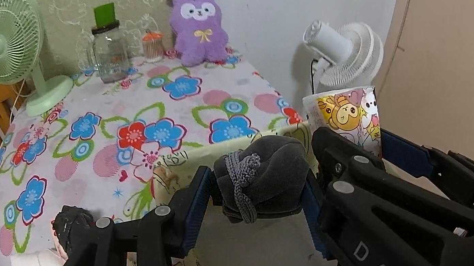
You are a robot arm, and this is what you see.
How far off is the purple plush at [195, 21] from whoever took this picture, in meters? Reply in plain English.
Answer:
Looking through the camera, the purple plush at [195, 21] is about 0.458 m away.
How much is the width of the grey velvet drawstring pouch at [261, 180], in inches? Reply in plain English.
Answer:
In reality, the grey velvet drawstring pouch at [261, 180] is 1.8 in wide.
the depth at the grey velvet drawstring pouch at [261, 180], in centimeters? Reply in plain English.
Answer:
The estimated depth of the grey velvet drawstring pouch at [261, 180] from the camera is 10.1 cm.
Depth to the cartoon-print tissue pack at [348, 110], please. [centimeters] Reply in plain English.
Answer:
The camera is separated from the cartoon-print tissue pack at [348, 110] by 11.5 cm.
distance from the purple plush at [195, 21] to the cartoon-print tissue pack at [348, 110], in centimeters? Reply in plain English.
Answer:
Between the purple plush at [195, 21] and the cartoon-print tissue pack at [348, 110], the distance is 45.7 cm.
